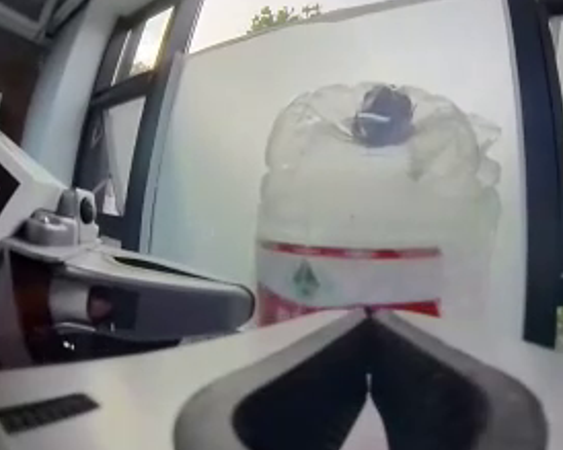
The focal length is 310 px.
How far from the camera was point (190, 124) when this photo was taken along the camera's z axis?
146.8 centimetres

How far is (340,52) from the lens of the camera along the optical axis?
98.3cm

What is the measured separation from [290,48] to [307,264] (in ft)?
3.707

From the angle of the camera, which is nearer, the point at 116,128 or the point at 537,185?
the point at 537,185

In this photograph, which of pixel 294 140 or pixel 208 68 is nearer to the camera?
pixel 294 140

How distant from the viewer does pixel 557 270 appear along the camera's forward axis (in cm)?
53.9

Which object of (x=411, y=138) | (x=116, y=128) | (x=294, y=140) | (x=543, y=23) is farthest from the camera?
(x=116, y=128)

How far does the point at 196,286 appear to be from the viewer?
18.0cm

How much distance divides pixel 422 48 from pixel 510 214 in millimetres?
593

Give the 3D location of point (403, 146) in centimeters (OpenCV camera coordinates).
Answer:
(9.5, -6.1, 22.6)

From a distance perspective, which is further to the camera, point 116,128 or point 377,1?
point 116,128

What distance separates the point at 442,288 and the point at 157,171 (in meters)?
1.585

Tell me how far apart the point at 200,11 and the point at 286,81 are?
37.33 inches

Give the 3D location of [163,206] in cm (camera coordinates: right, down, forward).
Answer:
(-57.4, -7.7, 155.2)

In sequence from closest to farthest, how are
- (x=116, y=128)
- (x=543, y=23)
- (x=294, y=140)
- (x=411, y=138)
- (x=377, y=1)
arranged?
1. (x=411, y=138)
2. (x=294, y=140)
3. (x=543, y=23)
4. (x=377, y=1)
5. (x=116, y=128)

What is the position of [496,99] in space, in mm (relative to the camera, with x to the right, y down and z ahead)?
(589, -338, 673)

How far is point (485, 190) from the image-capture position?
246mm

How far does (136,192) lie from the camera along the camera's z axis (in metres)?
1.543

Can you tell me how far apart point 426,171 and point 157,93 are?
165.2 cm

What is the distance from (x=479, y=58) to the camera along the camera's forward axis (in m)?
0.692

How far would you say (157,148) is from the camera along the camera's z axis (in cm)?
157.9

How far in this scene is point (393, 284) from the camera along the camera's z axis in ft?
0.742

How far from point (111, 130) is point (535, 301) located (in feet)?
7.858
